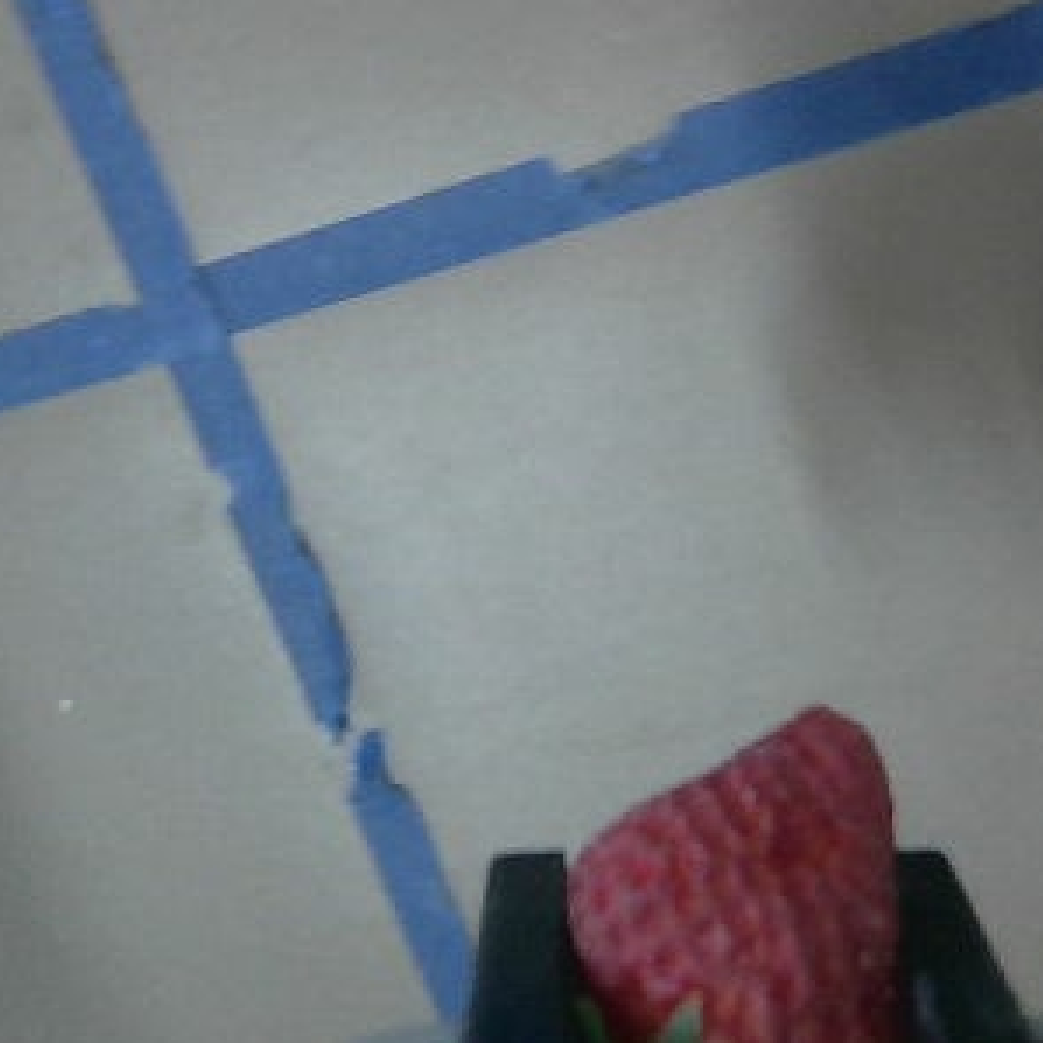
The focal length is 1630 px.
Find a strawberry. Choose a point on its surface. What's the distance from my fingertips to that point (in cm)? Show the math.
Where the fingertips would meet: at (720, 954), depth: about 16.0 cm
Strawberry: at (736, 897), depth: about 13.2 cm
Ahead = object depth - fingertip depth = 13.2 - 16.0 = -2.8 cm
Right of the fingertips: about -0.1 cm
Down from the fingertips: about -1.5 cm
Straight-line distance = sqrt(ahead^2 + right^2 + down^2) = sqrt((-2.8)^2 + (-0.1)^2 + (-1.5)^2) = 3.2 cm
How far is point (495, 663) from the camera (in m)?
0.221
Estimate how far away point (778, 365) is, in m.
0.203
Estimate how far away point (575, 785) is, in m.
0.225
